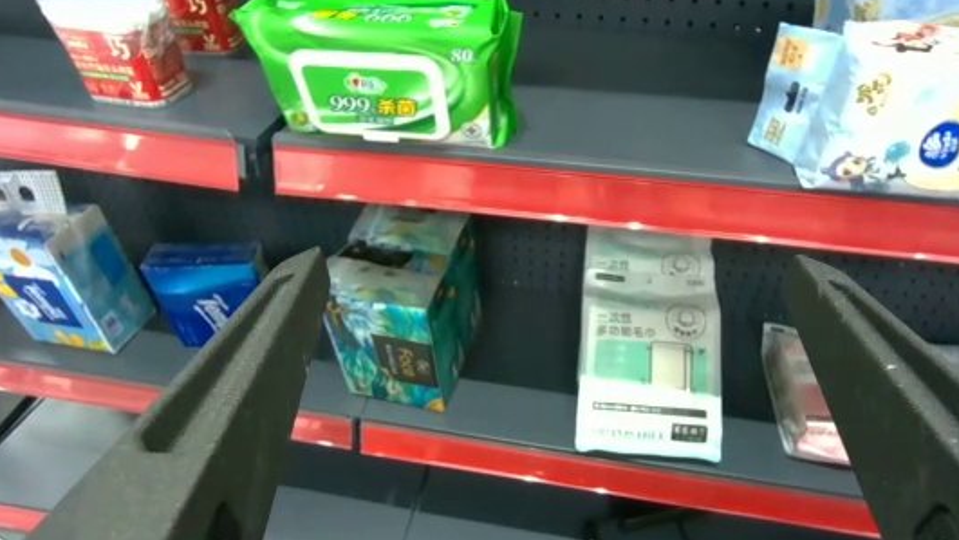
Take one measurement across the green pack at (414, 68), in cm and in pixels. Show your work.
True span ≈ 18.3 cm
Edges: (261, 66), (509, 70)
Apparent span = √((509 - 261)² + (70 - 66)²) = 248 px
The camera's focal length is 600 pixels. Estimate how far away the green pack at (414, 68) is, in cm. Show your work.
Depth = focal length × true span / apparent span = 600 × 18.3 / 248 = 44.3 cm
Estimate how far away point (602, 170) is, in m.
0.455
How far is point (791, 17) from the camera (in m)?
0.614
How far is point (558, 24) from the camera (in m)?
0.659
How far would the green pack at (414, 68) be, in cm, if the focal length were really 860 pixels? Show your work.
Depth = focal length × true span / apparent span = 860 × 18.3 / 248 = 63.5 cm
